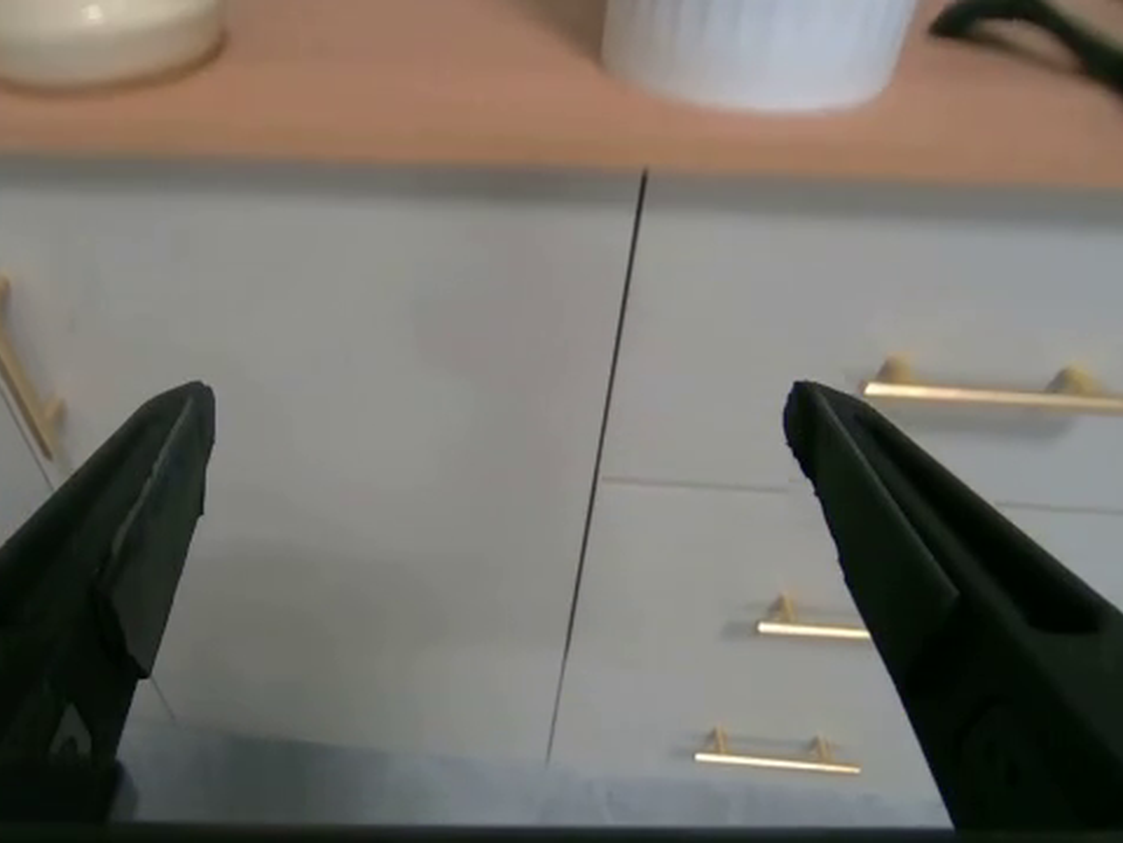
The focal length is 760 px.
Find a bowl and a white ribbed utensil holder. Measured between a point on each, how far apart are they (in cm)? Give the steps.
Bowl: at (38, 43), depth: about 33.1 cm
White ribbed utensil holder: at (740, 55), depth: about 30.9 cm
Offset in the image plane: about 29.9 cm
Depth offset = 33.1 - 30.9 = 2.2 cm
Straight-line distance = sqrt(offset in the image plane^2 + depth offset^2) = sqrt(29.9^2 + 2.2^2) = 30.0 cm
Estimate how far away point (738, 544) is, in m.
0.501
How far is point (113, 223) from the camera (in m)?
0.374
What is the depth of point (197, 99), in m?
0.335
